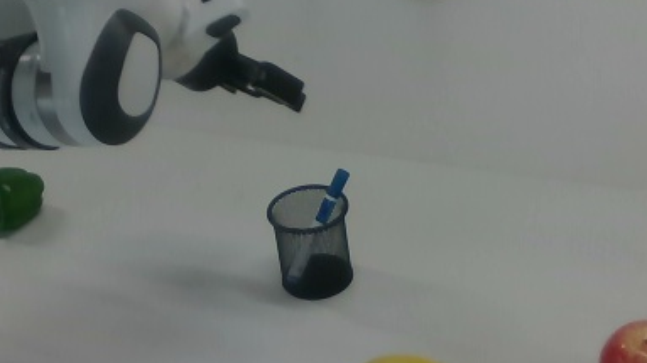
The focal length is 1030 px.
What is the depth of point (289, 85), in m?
1.043
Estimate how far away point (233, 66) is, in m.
1.006
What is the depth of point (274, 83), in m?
1.012
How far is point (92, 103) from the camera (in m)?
0.832
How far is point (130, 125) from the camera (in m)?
0.863
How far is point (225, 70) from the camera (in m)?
0.999
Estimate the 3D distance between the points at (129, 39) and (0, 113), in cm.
13.4
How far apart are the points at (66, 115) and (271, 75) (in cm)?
24.0
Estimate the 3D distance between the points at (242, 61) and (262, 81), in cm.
3.2
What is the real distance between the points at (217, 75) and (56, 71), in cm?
20.1
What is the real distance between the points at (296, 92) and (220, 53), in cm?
9.6
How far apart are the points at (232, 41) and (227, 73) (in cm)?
3.2
